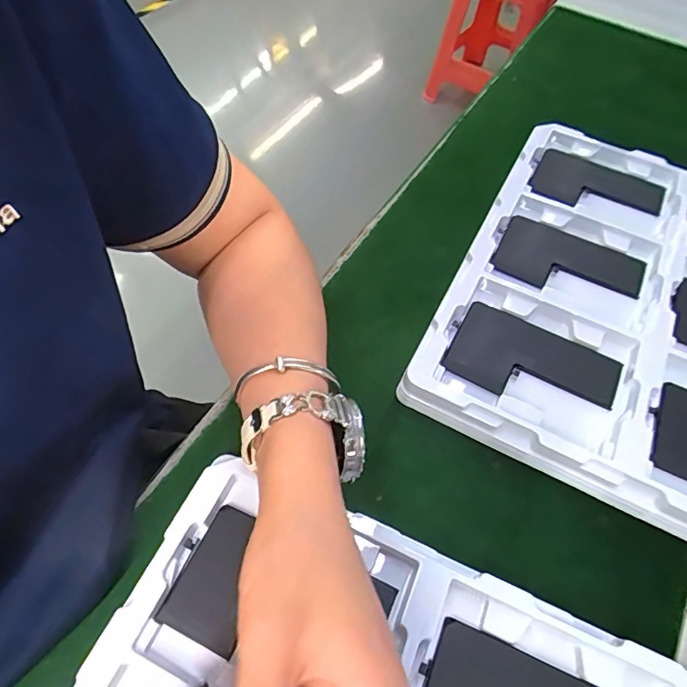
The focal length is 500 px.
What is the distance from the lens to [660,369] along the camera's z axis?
1.078 feet

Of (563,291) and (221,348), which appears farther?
(563,291)

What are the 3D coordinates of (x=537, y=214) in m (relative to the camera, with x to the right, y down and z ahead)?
(0.159, -0.106, 0.411)

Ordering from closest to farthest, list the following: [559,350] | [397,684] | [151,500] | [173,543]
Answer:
[397,684], [173,543], [151,500], [559,350]

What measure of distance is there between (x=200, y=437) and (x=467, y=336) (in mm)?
188

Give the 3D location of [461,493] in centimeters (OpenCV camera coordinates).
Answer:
(7.3, 9.2, 31.0)

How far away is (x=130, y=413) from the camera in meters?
0.290

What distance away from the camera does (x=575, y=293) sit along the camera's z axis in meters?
0.369

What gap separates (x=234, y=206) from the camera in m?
0.329

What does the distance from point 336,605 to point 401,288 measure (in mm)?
262

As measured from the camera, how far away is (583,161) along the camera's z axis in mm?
450

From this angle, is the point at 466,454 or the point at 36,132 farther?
the point at 466,454

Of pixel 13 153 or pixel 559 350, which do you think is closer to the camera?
pixel 13 153

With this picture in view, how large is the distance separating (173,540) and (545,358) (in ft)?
0.831

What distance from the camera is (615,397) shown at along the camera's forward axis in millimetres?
322

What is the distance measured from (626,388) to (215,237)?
0.282 metres

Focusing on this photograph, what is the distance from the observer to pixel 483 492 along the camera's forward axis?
31.1cm

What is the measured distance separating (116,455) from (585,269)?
1.146ft

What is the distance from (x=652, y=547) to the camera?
294 mm

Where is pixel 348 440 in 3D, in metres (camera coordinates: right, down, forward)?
(0.002, 0.050, 0.255)

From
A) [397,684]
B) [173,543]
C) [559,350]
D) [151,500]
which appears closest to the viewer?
[397,684]

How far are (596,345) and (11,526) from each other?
358 mm

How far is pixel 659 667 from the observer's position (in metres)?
0.246
